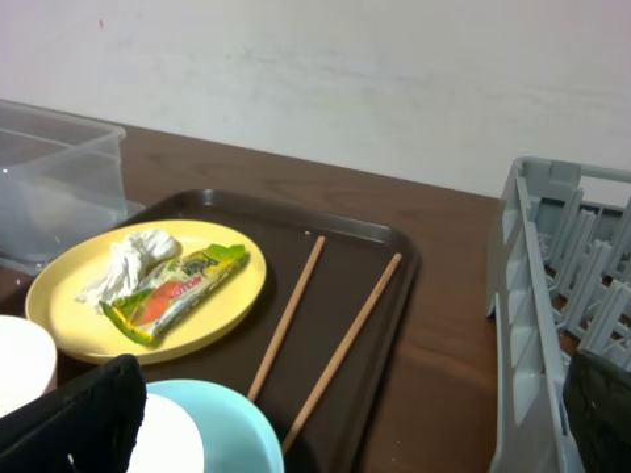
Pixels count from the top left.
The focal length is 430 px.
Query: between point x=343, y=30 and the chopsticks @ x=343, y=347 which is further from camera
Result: point x=343, y=30
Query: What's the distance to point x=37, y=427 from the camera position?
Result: 6.8cm
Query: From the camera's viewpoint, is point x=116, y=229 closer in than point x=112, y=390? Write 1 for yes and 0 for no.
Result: 0
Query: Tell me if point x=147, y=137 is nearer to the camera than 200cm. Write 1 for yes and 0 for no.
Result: 1
